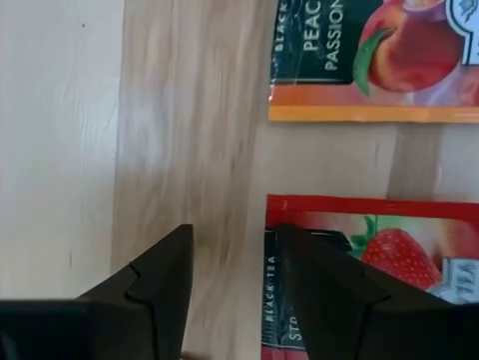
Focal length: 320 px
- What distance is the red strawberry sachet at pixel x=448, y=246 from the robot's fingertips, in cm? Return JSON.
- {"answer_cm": 6.5}
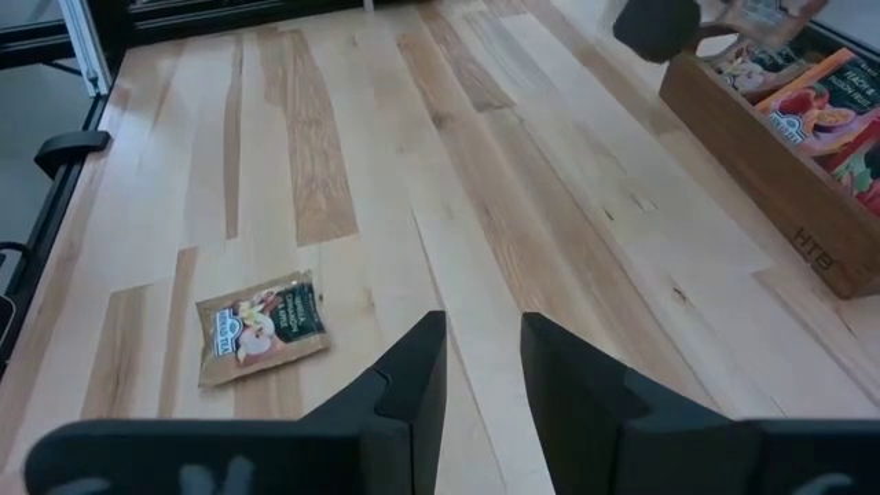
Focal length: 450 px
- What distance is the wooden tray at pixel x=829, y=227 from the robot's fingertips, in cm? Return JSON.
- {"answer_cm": 28.8}
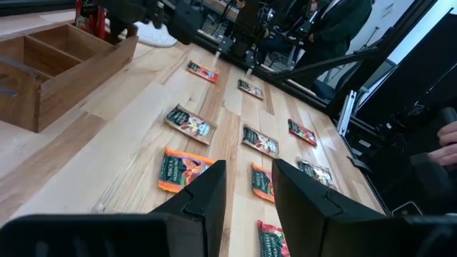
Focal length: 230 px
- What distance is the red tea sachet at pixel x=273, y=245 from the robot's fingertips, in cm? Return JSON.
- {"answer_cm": 18.6}
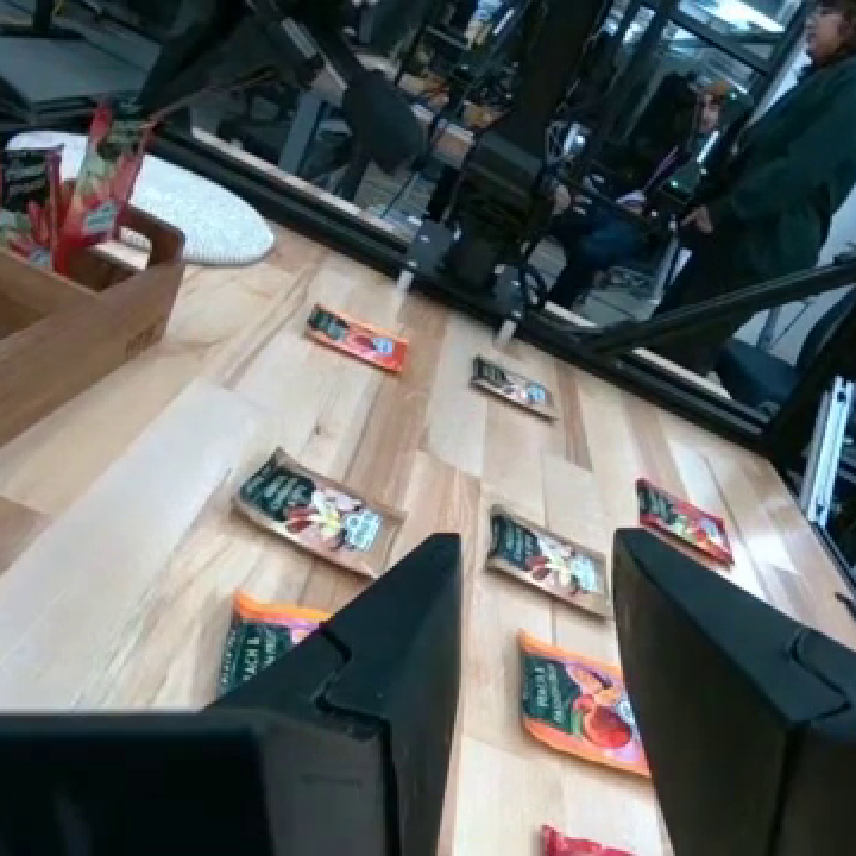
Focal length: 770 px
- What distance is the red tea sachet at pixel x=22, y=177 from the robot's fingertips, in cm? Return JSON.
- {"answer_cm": 35.8}
